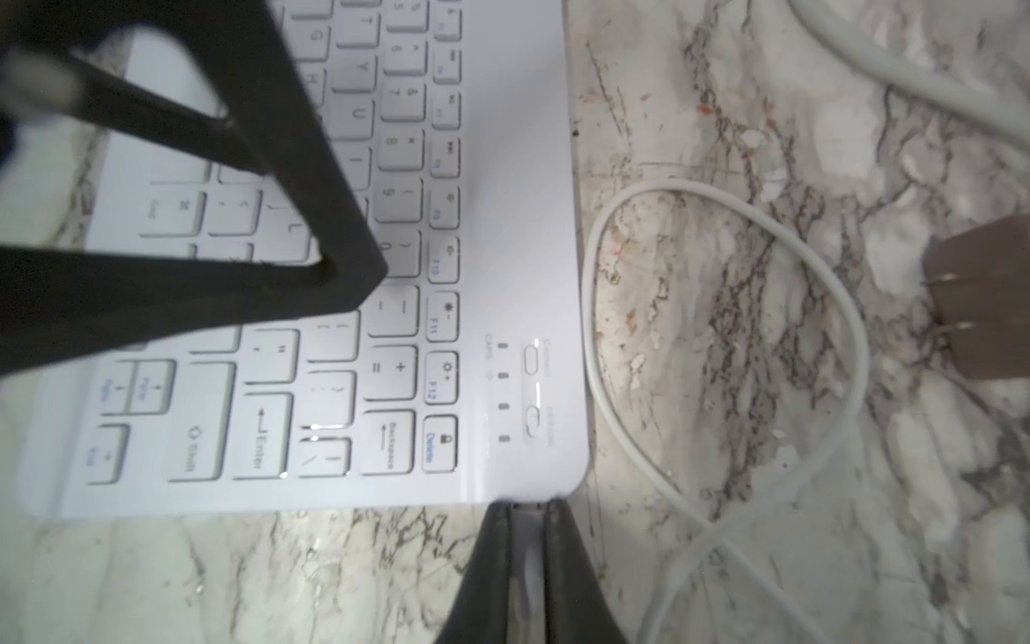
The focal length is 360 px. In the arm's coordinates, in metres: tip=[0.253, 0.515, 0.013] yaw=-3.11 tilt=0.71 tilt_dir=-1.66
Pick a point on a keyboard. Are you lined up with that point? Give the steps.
Keyboard: pixel (416, 399)
Going straight down, the gripper lands at: (518, 521)
Offset right in the image ≈ -0.030 m
Offset up in the image ≈ 0.031 m
Image right, in the arm's axes = (cos(yaw), sin(yaw)) = (cos(-3.11), sin(-3.11)) = (-1.000, -0.032)
Image up, in the arm's axes = (-sin(yaw), cos(yaw)) = (0.032, -1.000)
Move = offset right × image right + offset up × image up = -0.030 × (-1.000, -0.032) + 0.031 × (0.032, -1.000) = (0.031, -0.030) m
New position = tip + move = (0.253, 0.515) + (0.031, -0.030) = (0.284, 0.485) m
Length of the move = √(0.031² + (-0.030)²) = 0.043 m
Lined up (within 0.02 m)? 0.043 ≥ 0.02, so no
